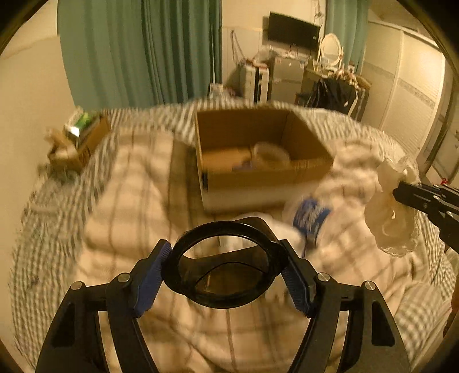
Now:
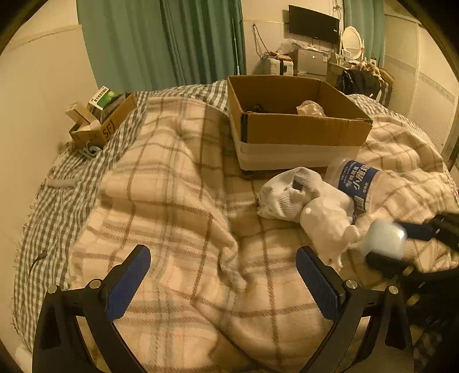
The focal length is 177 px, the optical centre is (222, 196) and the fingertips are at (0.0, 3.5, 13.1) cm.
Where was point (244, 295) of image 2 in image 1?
[208, 320]
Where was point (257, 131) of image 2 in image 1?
[217, 183]
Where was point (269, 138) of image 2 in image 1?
[228, 188]
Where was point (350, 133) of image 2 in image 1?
[308, 174]
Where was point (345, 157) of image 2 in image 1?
[304, 193]
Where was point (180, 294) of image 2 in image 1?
[159, 319]
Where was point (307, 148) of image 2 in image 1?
[266, 189]
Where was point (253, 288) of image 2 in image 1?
[215, 315]
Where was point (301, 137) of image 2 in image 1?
[258, 185]
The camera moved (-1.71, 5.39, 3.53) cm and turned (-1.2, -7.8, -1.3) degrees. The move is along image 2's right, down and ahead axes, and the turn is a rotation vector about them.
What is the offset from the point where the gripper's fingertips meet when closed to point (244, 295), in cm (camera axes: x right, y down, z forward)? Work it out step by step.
Same point in image 1: (208, 320)
Lens distortion: too large to triangulate
Depth ≈ 15.0 cm
Right of the camera ≈ 2.1 cm
Down from the camera ≈ 9.6 cm
From the fingertips = (right, down, depth) - fingertips = (2.1, 9.6, 15.0) - (0.0, 3.5, 13.1) = (2.1, 6.1, 1.9) cm
Is that point where the fingertips would close? no
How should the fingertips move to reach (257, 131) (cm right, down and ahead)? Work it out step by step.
Same point in image 1: (217, 183)
Lens distortion: too large to triangulate
Depth ≈ 19.7 cm
Right of the camera ≈ 4.1 cm
Down from the camera ≈ -7.7 cm
From the fingertips = (right, down, depth) - fingertips = (4.1, -7.7, 19.7) - (0.0, 3.5, 13.1) = (4.1, -11.2, 6.6) cm
Is that point where the fingertips would close? no
